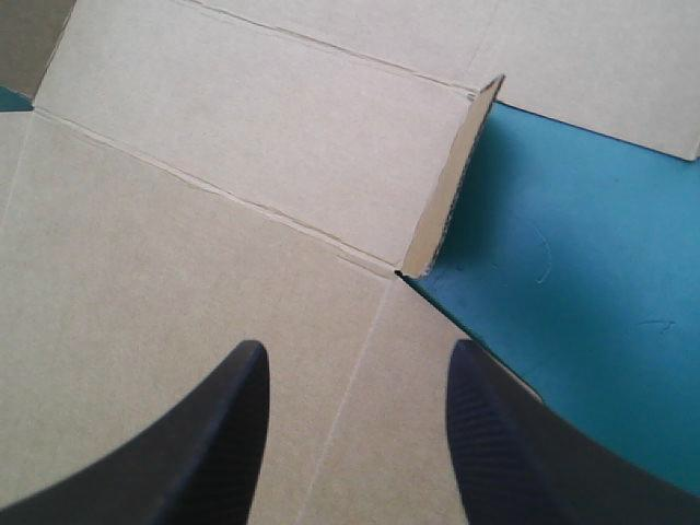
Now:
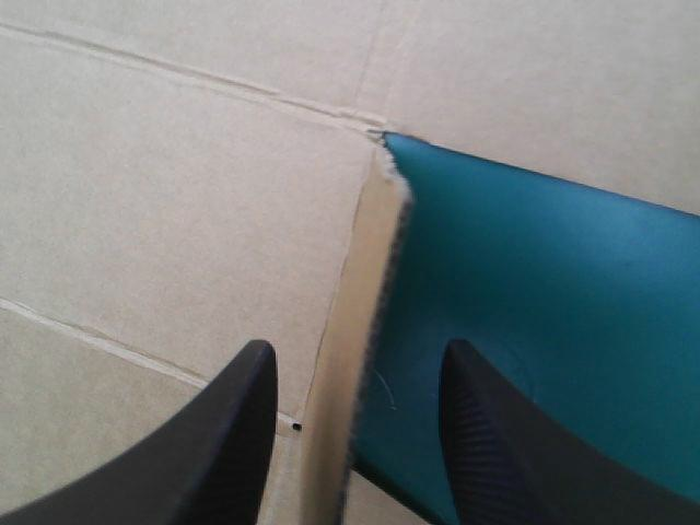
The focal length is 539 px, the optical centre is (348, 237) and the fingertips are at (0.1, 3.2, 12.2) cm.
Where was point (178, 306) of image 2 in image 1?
[331, 196]
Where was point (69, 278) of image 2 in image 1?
[263, 176]
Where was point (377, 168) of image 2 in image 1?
[472, 106]
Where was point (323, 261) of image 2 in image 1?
[428, 171]
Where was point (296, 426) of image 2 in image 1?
[397, 271]
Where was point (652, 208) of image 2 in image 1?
[634, 146]
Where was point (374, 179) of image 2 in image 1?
[469, 115]
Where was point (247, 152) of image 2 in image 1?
[391, 104]
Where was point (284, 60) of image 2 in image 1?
[423, 52]
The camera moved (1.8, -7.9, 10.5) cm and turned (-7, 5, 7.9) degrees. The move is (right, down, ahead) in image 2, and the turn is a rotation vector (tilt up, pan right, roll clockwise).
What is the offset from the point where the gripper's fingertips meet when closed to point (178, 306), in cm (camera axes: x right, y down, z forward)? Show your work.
In image 1: (331, 196)
Lens distortion: small
Without the rotation = (331, 196) rotated by (7, -5, -7.9) degrees = (273, 135)
Parallax in y = 135 - 306 = -171 px
Pixels from centre = 135 - 237 = -102 px
Depth = (focal length · move down - pixels from centre · move ahead) / parallax = (539 · (-7.9) - (-102) · 10.5) / (-171) = (-4258.1 - (-1071)) / (-171) = -3187.1 / (-171) = 18.6 cm
Right of the camera = (x - centre x) · depth / focal length = (178 - 348) · 18.6 / 539 = -5.9 cm
Down from the camera = (y - centre y) · depth / focal length = (306 - 237) · 18.6 / 539 = 2.4 cm
From the fingertips = (right, down, depth) - fingertips = (-5.9, 2.4, 18.6) - (0.1, 3.2, 12.2) = (-6.0, -0.8, 6.4) cm
Is that point where the fingertips would close? no
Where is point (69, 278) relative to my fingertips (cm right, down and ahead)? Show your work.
In image 1: (263, 176)
Lens distortion: small
Without the rotation = (263, 176) rotated by (7, -5, -7.9) degrees = (199, 123)
Parallax in y = 123 - 278 = -155 px
Pixels from centre = 123 - 237 = -114 px
Depth = (focal length · move down - pixels from centre · move ahead) / parallax = (539 · (-7.9) - (-114) · 10.5) / (-155) = (-4258.1 - (-1197)) / (-155) = -3061.1 / (-155) = 19.7 cm
Right of the camera = (x - centre x) · depth / focal length = (69 - 348) · 19.7 / 539 = -10.2 cm
Down from the camera = (y - centre y) · depth / focal length = (278 - 237) · 19.7 / 539 = 1.5 cm
From the fingertips = (right, down, depth) - fingertips = (-10.2, 1.5, 19.7) - (0.1, 3.2, 12.2) = (-10.3, -1.7, 7.5) cm
Is that point where the fingertips would close? no
